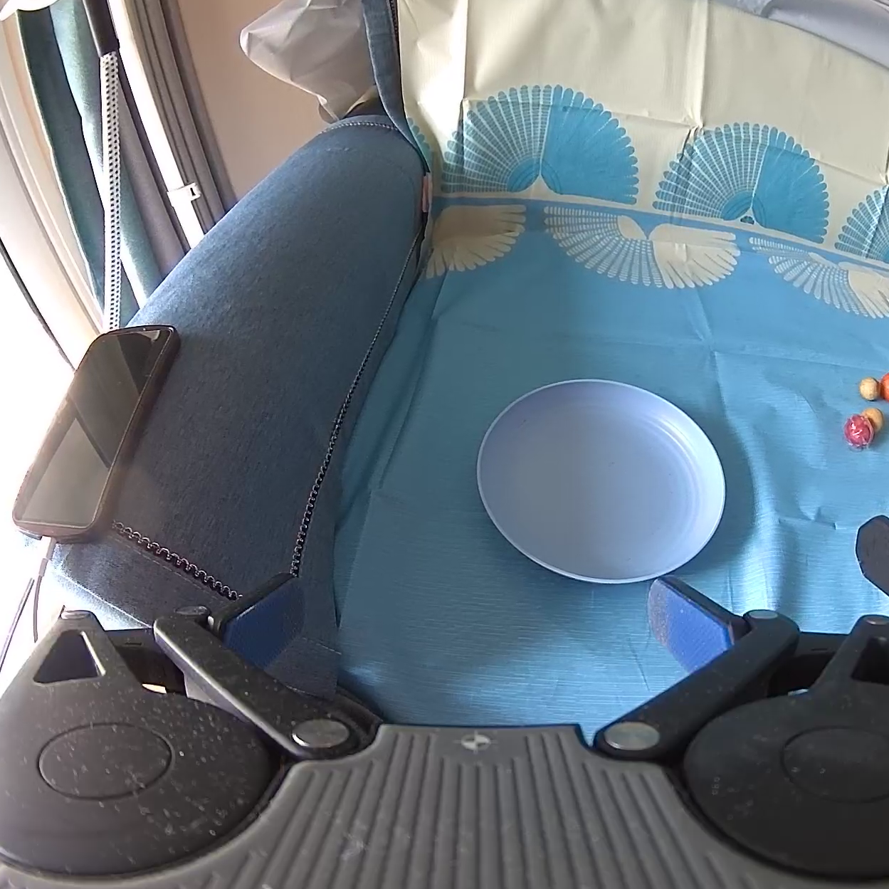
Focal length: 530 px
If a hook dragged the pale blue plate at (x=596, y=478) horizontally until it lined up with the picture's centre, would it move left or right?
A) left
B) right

A

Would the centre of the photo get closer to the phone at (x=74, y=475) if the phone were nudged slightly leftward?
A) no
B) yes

A

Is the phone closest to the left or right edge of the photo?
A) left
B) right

A

